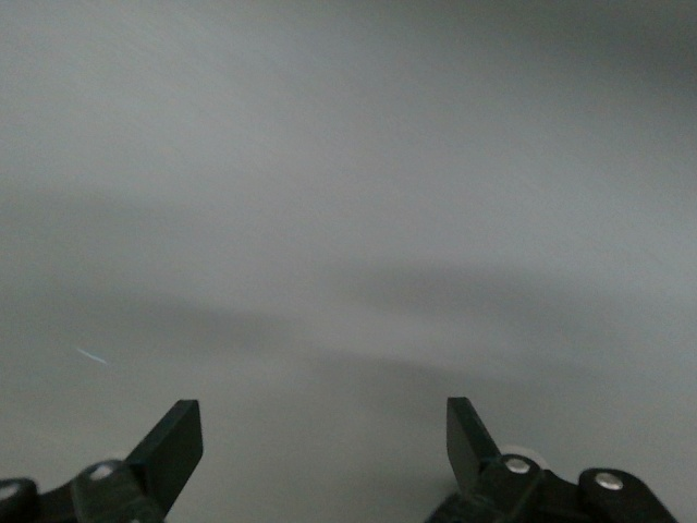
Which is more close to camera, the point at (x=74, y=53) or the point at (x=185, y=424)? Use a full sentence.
Between the point at (x=74, y=53) and the point at (x=185, y=424), the one closer to the camera is the point at (x=185, y=424).
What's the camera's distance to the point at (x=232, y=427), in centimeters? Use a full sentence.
The distance between the lens and the point at (x=232, y=427) is 31.2 centimetres.
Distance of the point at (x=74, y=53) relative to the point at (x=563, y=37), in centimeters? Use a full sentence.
The point at (x=563, y=37) and the point at (x=74, y=53) sit about 30.4 centimetres from each other.
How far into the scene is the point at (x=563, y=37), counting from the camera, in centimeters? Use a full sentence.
The estimated depth of the point at (x=563, y=37) from the camera is 25.7 centimetres.
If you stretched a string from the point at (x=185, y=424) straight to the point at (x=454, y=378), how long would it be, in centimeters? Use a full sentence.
The segment joining the point at (x=185, y=424) and the point at (x=454, y=378) has a length of 21.3 centimetres.
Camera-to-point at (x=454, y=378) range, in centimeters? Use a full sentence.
By my estimate, the point at (x=454, y=378) is 30.4 centimetres from the camera.
